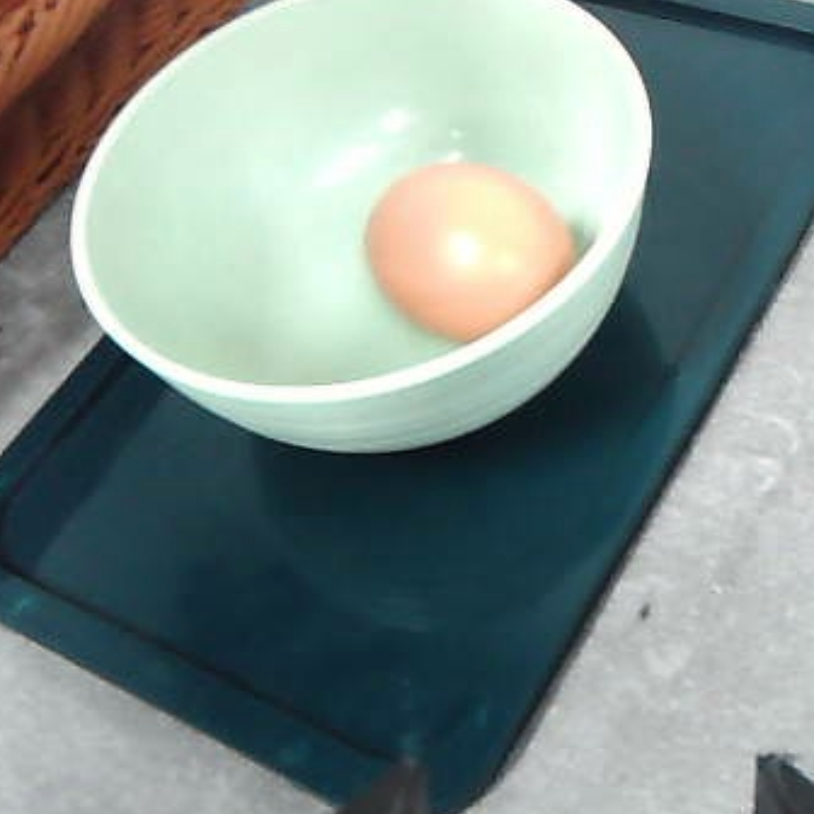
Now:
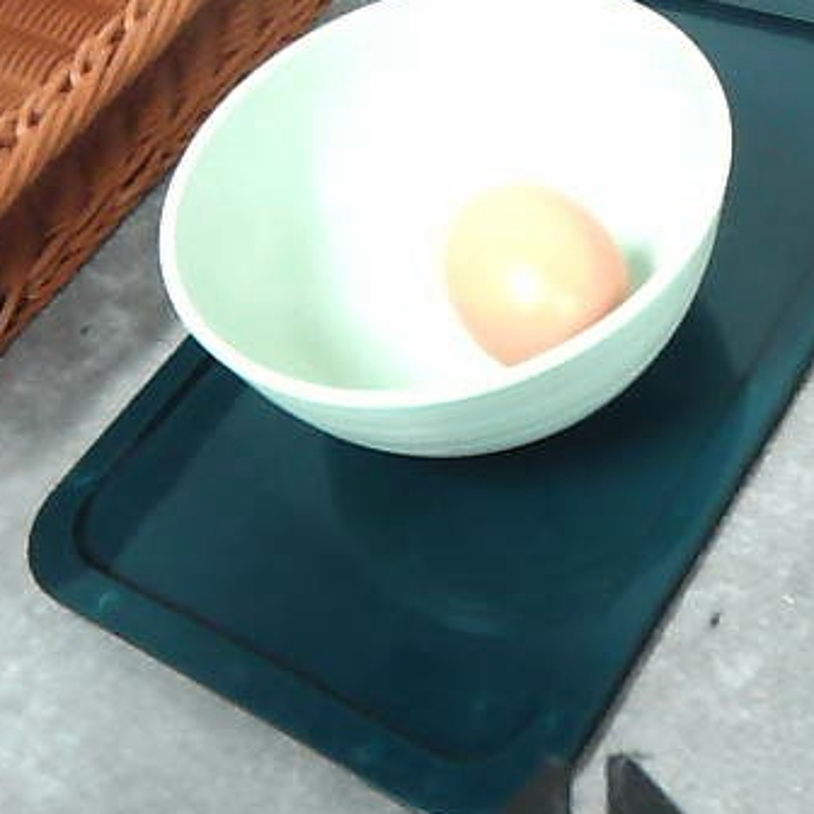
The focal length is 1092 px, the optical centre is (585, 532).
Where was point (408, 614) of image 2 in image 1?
[336, 612]
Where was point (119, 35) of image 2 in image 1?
[29, 25]
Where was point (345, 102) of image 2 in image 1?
[262, 94]
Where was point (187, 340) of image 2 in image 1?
[103, 339]
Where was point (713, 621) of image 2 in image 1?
[643, 613]
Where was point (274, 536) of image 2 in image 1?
[198, 536]
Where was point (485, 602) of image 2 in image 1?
[415, 598]
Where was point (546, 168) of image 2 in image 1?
[470, 160]
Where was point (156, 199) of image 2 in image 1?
[70, 194]
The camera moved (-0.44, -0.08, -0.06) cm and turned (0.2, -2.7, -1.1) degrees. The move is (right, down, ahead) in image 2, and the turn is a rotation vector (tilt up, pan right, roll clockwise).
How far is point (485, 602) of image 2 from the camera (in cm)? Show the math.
Same point in image 1: (415, 598)
Lens distortion: small
Without the rotation = (415, 598) rotated by (-0.2, 2.7, 1.1) degrees = (466, 599)
Parallax in x = 466 - 485 = -19 px
Pixels from centre = 466 - 585 = -119 px
Depth = (focal length * move right - pixels from centre * move ahead) / parallax = (1092 * (-0.44) - (-119) * (-0.06)) / (-19) = (-480.48 - 7.14) / (-19) = -487.62 / (-19) = 25.7 cm
